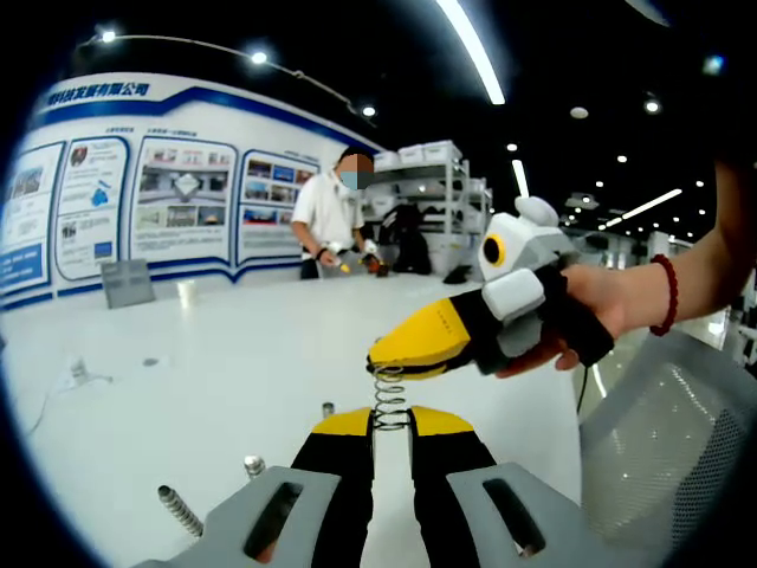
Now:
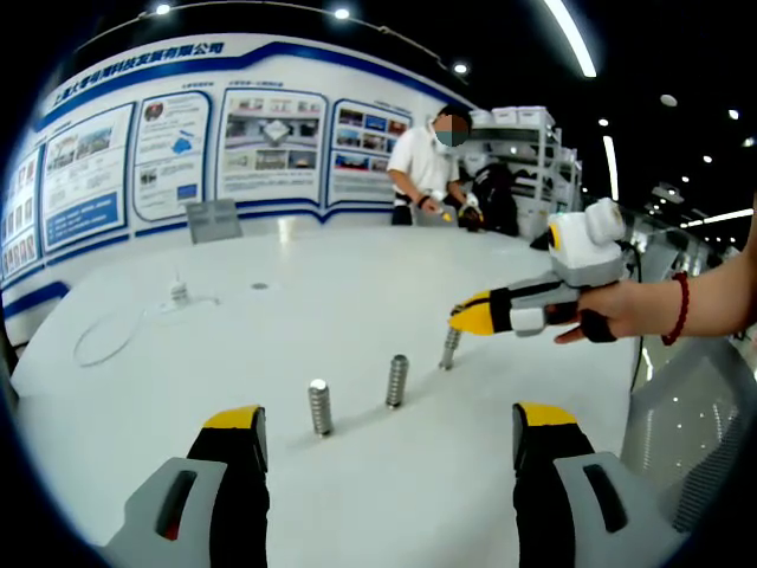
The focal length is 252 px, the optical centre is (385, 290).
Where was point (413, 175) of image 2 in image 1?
[315, 226]
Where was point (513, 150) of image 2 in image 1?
[422, 189]
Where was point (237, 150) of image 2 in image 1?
[149, 206]
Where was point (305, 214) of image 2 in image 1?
[216, 274]
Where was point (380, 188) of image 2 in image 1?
[288, 242]
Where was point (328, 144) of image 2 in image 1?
[236, 198]
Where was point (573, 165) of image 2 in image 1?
[482, 194]
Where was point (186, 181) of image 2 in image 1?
[102, 238]
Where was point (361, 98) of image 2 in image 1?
[270, 148]
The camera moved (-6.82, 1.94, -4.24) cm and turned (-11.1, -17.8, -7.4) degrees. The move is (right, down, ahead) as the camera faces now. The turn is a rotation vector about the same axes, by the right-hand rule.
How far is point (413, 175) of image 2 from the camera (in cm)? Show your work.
In image 1: (315, 226)
Lens distortion: too large to triangulate
Estimated depth ≈ 145.2 cm
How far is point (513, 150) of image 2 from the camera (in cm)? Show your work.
In image 1: (422, 189)
Lens distortion: too large to triangulate
Estimated depth ≈ 298.8 cm
